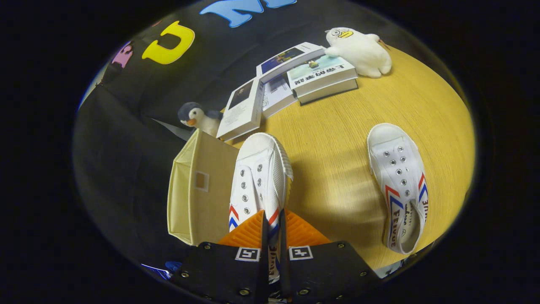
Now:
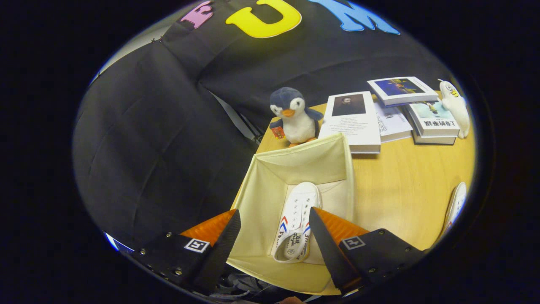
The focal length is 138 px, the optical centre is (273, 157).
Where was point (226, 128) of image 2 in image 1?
[174, 144]
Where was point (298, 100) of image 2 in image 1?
[193, 110]
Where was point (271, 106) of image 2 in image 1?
[181, 121]
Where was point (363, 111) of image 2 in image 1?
[247, 96]
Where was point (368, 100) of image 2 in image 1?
[255, 84]
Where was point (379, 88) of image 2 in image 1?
[260, 70]
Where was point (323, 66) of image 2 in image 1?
[224, 67]
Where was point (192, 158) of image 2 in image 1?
[157, 178]
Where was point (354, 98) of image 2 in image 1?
[246, 87]
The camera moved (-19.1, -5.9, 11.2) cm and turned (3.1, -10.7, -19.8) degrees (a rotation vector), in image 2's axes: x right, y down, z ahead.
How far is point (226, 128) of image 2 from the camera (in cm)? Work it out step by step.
In image 1: (174, 144)
Lens distortion: too large to triangulate
Estimated depth ≈ 88.0 cm
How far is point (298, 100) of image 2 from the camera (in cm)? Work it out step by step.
In image 1: (193, 110)
Lens distortion: too large to triangulate
Estimated depth ≈ 34.1 cm
